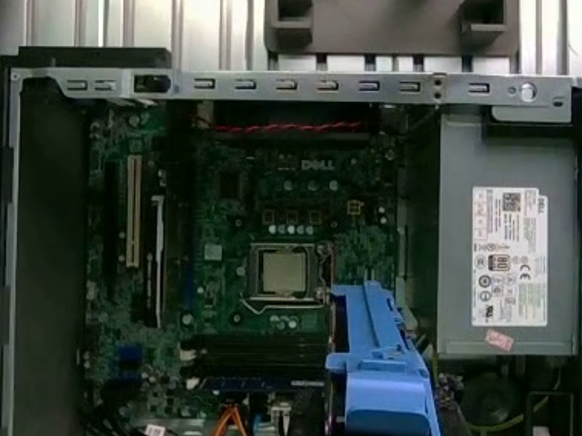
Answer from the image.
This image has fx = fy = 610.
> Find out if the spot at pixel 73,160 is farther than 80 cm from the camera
No.
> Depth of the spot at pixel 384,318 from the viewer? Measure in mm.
~198 mm.
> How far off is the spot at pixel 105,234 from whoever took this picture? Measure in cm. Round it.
~49 cm.
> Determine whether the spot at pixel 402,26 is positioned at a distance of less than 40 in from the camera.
Yes.
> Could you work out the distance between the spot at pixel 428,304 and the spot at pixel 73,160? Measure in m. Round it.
~0.27 m.
